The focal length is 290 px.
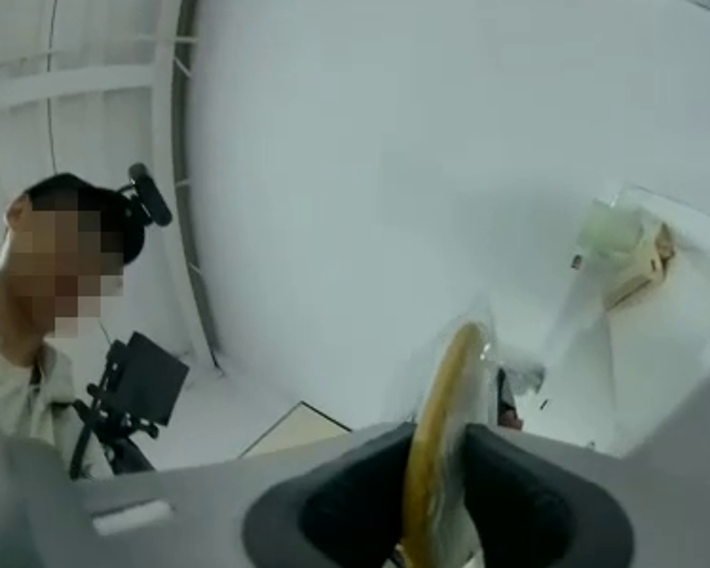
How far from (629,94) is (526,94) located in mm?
203

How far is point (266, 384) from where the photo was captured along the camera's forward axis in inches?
75.82

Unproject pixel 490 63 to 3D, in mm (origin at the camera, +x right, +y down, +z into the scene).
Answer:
(249, -466, 460)

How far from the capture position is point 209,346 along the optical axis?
2359mm

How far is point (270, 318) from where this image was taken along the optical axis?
1468mm

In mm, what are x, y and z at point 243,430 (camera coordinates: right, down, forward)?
(-752, 919, 1784)

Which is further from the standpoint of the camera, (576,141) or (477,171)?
(477,171)

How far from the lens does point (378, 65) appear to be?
0.629 m

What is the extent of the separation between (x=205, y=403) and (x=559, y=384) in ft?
7.508

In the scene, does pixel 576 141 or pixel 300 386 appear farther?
pixel 300 386

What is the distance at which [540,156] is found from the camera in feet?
1.525

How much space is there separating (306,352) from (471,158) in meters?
1.104

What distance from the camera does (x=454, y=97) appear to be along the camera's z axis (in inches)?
21.22

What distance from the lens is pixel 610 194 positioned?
0.392 meters

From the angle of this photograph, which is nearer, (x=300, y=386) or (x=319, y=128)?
(x=319, y=128)

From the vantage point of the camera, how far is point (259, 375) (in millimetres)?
1940

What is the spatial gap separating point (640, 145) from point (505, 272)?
40.2 centimetres

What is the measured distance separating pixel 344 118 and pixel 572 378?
87.6 centimetres

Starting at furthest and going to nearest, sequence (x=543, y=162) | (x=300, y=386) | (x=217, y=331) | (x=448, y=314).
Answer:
1. (x=217, y=331)
2. (x=300, y=386)
3. (x=448, y=314)
4. (x=543, y=162)

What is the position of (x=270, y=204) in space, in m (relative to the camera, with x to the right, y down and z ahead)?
(-0.333, -0.302, 1.122)

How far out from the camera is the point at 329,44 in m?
0.701

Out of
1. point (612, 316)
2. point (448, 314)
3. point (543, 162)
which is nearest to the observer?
point (612, 316)

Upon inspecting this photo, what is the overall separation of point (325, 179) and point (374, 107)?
0.275m
